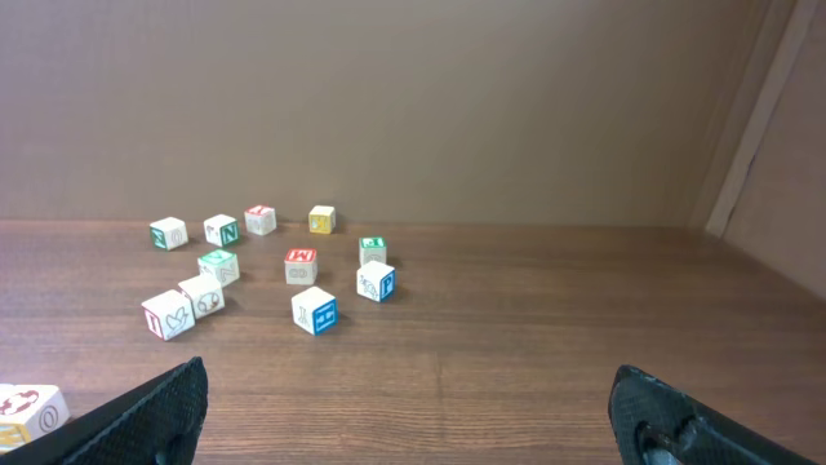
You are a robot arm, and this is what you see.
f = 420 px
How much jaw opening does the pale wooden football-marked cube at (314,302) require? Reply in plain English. The physical width of the pale wooden football-marked cube at (314,302) comes out to 4.6 centimetres.
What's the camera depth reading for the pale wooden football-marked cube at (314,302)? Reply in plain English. The pale wooden football-marked cube at (314,302) sits 39.6 centimetres from the camera.
